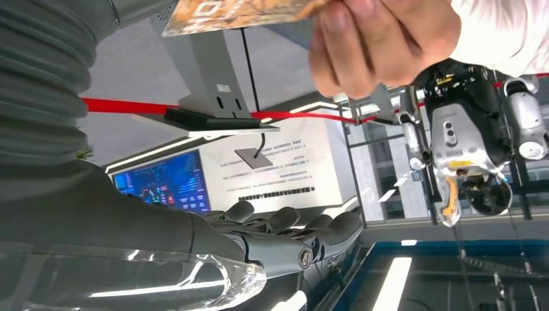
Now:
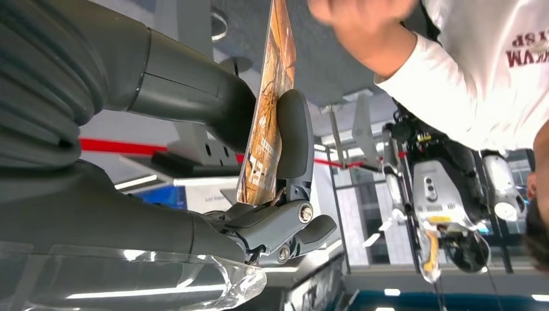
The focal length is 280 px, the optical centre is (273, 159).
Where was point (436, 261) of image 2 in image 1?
[455, 206]
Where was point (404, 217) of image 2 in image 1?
[422, 165]
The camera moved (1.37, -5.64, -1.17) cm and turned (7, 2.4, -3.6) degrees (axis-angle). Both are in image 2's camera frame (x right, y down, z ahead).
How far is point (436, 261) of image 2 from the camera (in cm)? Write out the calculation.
In image 1: (455, 206)
Lens distortion: small
Without the rotation = (455, 206) rotated by (-7, -2.4, 3.6) degrees = (440, 252)
Disparity in y = 252 − 261 = -9 px, too small to triangulate
Estimated depth ≈ 144.4 cm
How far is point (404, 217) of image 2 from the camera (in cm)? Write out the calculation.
In image 1: (422, 165)
Lens distortion: small
Without the rotation = (422, 165) rotated by (-7, -2.4, 3.6) degrees = (407, 208)
Disparity in y = 208 − 217 = -9 px, too small to triangulate
Estimated depth ≈ 168.4 cm
